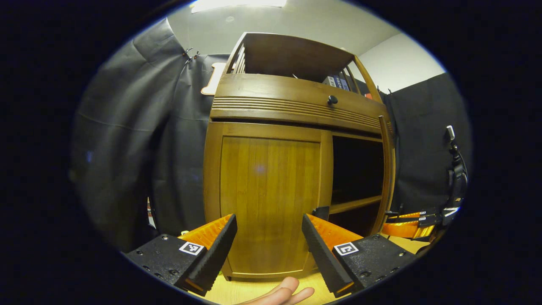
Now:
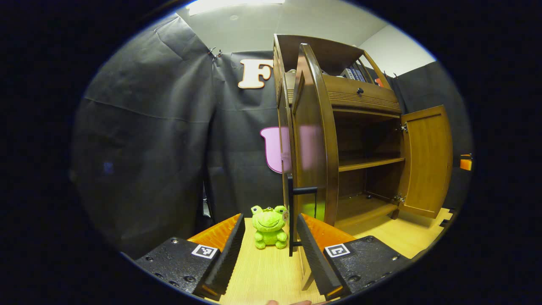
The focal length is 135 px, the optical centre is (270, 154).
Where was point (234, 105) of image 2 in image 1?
[192, 113]
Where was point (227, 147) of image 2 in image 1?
[176, 159]
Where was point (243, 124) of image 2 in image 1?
[197, 136]
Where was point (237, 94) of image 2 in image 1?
[198, 101]
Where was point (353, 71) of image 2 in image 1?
[336, 80]
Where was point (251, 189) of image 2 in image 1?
[196, 206]
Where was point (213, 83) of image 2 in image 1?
[175, 87]
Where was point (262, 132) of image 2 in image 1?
hidden
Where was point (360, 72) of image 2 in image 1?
[345, 82]
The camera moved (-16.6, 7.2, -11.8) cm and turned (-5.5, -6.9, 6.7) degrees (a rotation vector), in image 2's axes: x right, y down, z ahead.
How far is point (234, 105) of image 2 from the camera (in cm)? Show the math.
In image 1: (192, 113)
Lens distortion: too large to triangulate
Estimated depth ≈ 77.5 cm
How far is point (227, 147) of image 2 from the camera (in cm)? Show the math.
In image 1: (176, 159)
Lens distortion: too large to triangulate
Estimated depth ≈ 77.2 cm
